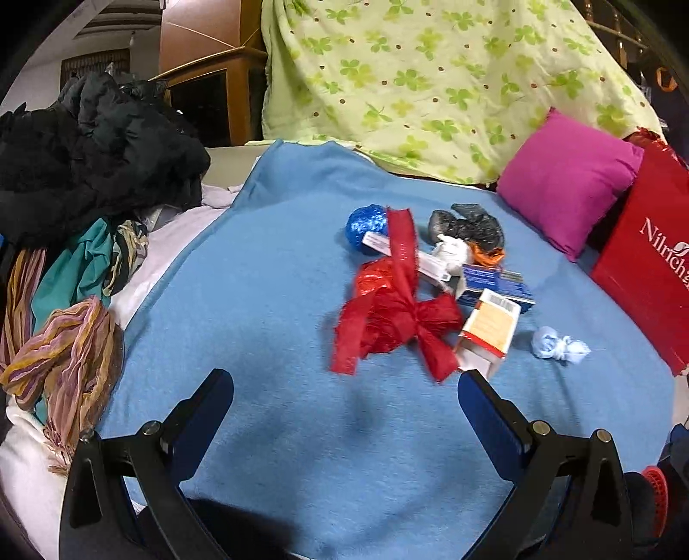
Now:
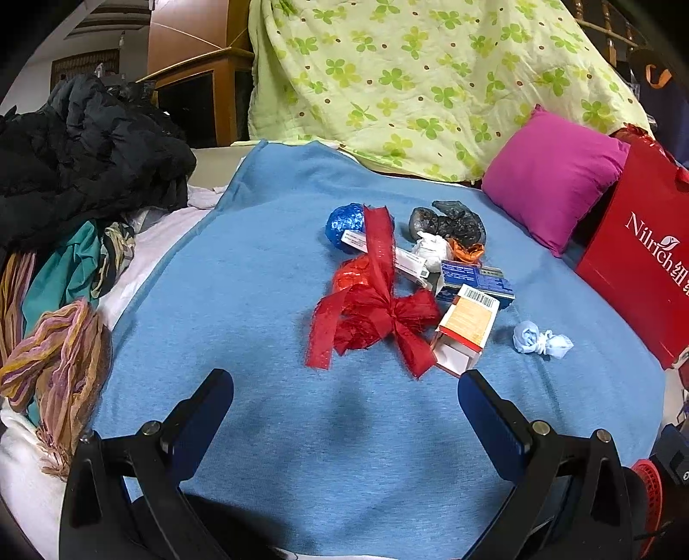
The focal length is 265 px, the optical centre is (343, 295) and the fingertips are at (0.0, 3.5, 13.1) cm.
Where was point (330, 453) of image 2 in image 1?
[351, 459]
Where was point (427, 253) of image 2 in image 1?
[448, 256]
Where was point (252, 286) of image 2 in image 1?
[271, 288]
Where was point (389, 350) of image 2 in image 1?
[412, 354]
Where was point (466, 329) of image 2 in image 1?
[488, 334]
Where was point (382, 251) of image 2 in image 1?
[405, 254]
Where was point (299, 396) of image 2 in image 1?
[321, 401]
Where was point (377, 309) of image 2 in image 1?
[401, 312]
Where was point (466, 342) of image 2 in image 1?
[488, 347]
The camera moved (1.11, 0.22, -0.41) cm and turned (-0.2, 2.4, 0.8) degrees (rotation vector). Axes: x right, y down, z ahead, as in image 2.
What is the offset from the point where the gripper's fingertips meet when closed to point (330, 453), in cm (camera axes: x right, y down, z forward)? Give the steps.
Match in image 1: (351, 459)
Lens distortion: too large to triangulate
Depth by eye ~ 18.1 cm
Right of the camera ~ -1.1 cm
Down from the camera ~ 12.4 cm
From the fingertips = (right, down, depth) - fingertips = (-1.1, 12.4, 18.1) - (0.0, 3.5, 13.1) = (-1.1, 8.9, 5.0) cm
Between the fingers? no
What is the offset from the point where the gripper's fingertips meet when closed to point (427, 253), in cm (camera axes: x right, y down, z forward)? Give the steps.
Match in image 1: (448, 256)
Lens distortion: small
Corrected for the turn = (448, 256) rotated by (0.2, -2.4, -0.8) degrees = (435, 254)
Parallax in x = 435 - 427 = 8 px, too small to triangulate
Depth by eye ~ 31.8 cm
Right of the camera ~ 10.6 cm
Down from the camera ~ -5.3 cm
From the fingertips = (right, down, depth) - fingertips = (10.6, -5.3, 31.8) - (0.0, 3.5, 13.1) = (10.6, -8.8, 18.7) cm
Between the fingers? no
